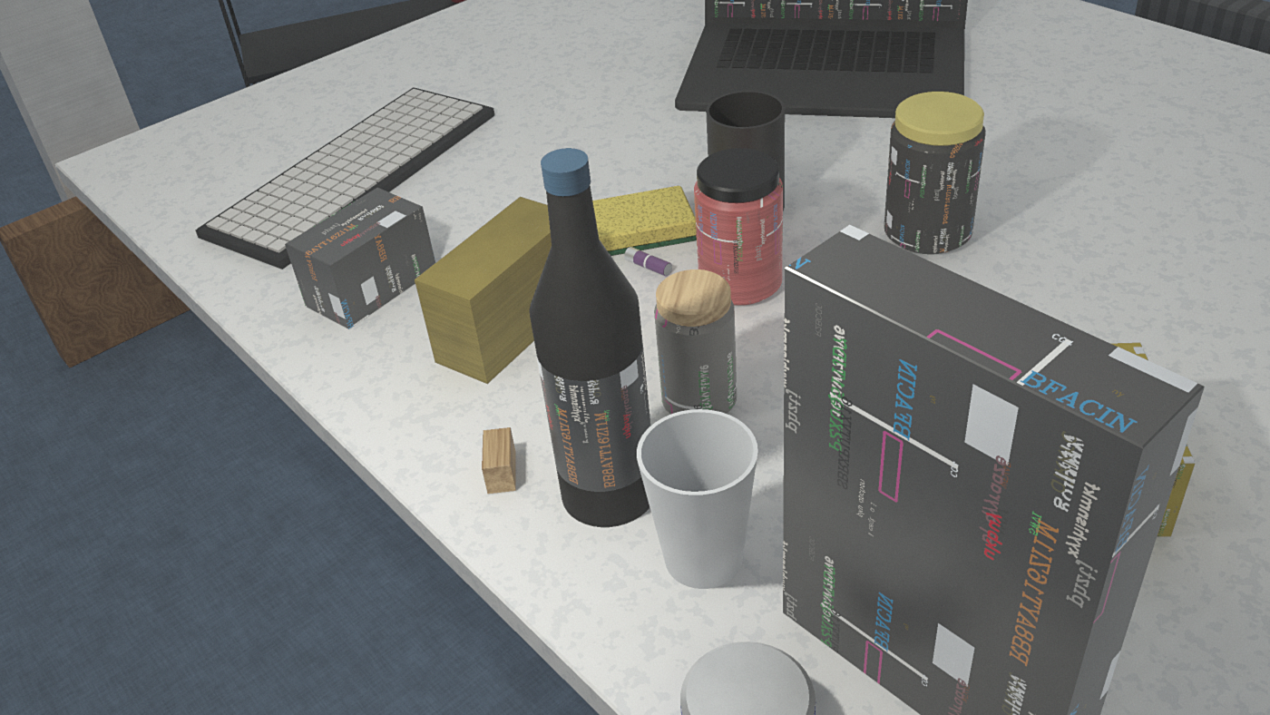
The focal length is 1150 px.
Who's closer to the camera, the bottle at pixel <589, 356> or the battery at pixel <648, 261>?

The bottle

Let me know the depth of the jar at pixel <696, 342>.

Roughly 91 cm

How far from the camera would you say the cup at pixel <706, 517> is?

Roughly 77 cm

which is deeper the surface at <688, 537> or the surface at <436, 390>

The surface at <436, 390>

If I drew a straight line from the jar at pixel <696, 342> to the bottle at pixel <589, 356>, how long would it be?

Roughly 15 cm

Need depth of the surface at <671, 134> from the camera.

Roughly 134 cm

